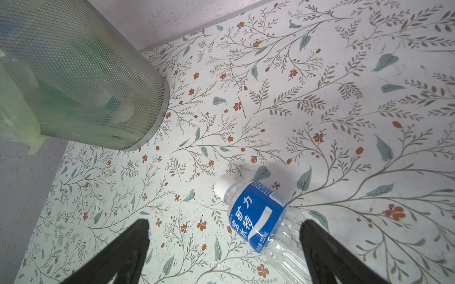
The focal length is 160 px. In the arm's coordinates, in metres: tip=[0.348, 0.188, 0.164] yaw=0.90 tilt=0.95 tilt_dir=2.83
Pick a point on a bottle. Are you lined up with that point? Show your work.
Bottle: pixel (266, 223)
Spot straight below the gripper: (262, 222)
Error right in the picture ≈ 0.003 m
Error up in the picture ≈ -0.001 m
Picture right, in the arm's axes = (cos(yaw), sin(yaw)) = (cos(0.90), sin(0.90)) = (0.622, 0.783)
Picture up, in the arm's axes = (-sin(yaw), cos(yaw)) = (-0.783, 0.622)
Move = error right · picture right + error up · picture up = 0.003 · (0.622, 0.783) + (-0.001) · (-0.783, 0.622) = (0.003, 0.002) m
Target = tip + move = (0.348, 0.188) + (0.003, 0.002) = (0.351, 0.190) m
Length of the move = √(0.003² + 0.002²) = 0.004 m
Lined up (within 0.02 m)? 0.004 < 0.02, so yes
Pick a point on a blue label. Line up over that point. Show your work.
Blue label: pixel (258, 208)
Spot straight below the gripper: (262, 222)
Error right in the picture ≈ -0.004 m
Error up in the picture ≈ 0.013 m
Picture right, in the arm's axes = (cos(yaw), sin(yaw)) = (cos(0.90), sin(0.90)) = (0.622, 0.783)
Picture up, in the arm's axes = (-sin(yaw), cos(yaw)) = (-0.783, 0.622)
Move = error right · picture right + error up · picture up = -0.004 · (0.622, 0.783) + 0.013 · (-0.783, 0.622) = (-0.013, 0.005) m
Target = tip + move = (0.348, 0.188) + (-0.013, 0.005) = (0.335, 0.193) m
Length of the move = √((-0.013)² + 0.005²) = 0.014 m
Lined up to begin with (within 0.02 m)? 0.014 < 0.02, so yes
